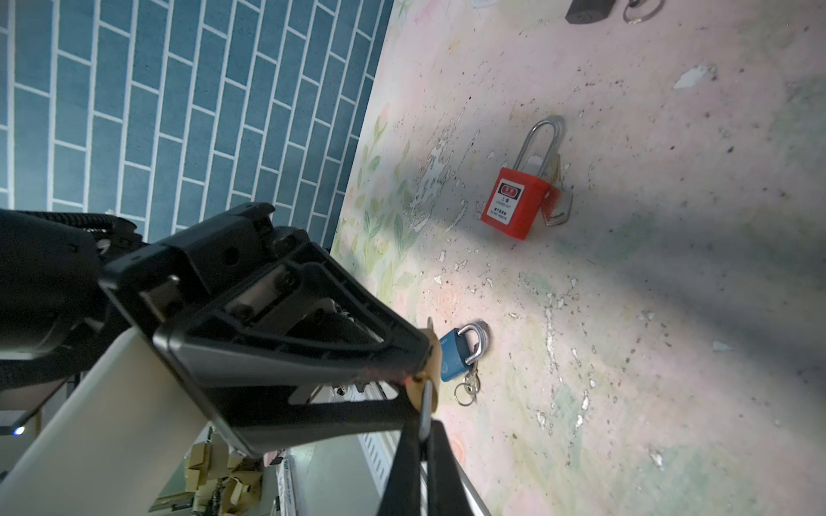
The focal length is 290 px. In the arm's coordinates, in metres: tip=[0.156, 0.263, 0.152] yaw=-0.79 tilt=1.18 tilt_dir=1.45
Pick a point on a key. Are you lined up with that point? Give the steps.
Key: pixel (552, 205)
Going straight down, the gripper lands at: (616, 411)
Offset right in the image ≈ -0.013 m
Offset up in the image ≈ 0.134 m
Image right, in the arm's axes = (cos(yaw), sin(yaw)) = (cos(-0.79), sin(-0.79)) = (0.704, -0.710)
Image up, in the arm's axes = (-sin(yaw), cos(yaw)) = (0.710, 0.704)
Move = offset right × image right + offset up × image up = -0.013 × (0.704, -0.710) + 0.134 × (0.710, 0.704) = (0.086, 0.104) m
New position = tip + move = (0.156, 0.263) + (0.086, 0.104) = (0.242, 0.367) m
Length of the move = √(0.086² + 0.104²) = 0.135 m
Lined up (within 0.02 m)? 0.135 ≥ 0.02, so no
